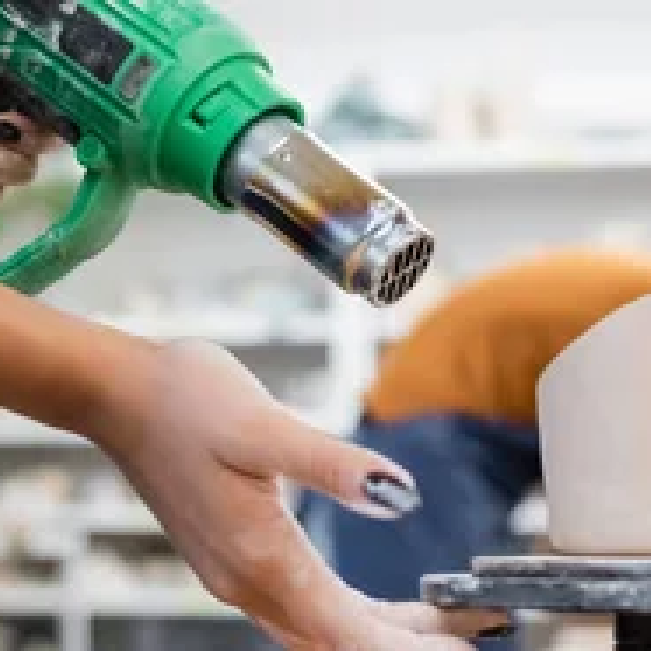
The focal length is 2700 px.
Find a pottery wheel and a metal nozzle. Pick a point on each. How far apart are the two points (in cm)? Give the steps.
Pottery wheel: pixel (649, 586), depth ≈ 117.2 cm
Metal nozzle: pixel (327, 211), depth ≈ 118.0 cm
Difference in the image plane ≈ 21.5 cm
Depth difference = 118.0 - 117.2 = 0.8 cm
Straight-line distance = sqrt(difference in the image plane^2 + depth difference^2) = sqrt(21.5^2 + 0.8^2) = 21.5 cm
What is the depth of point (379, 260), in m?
1.157
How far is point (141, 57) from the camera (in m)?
1.257
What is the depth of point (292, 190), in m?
1.200
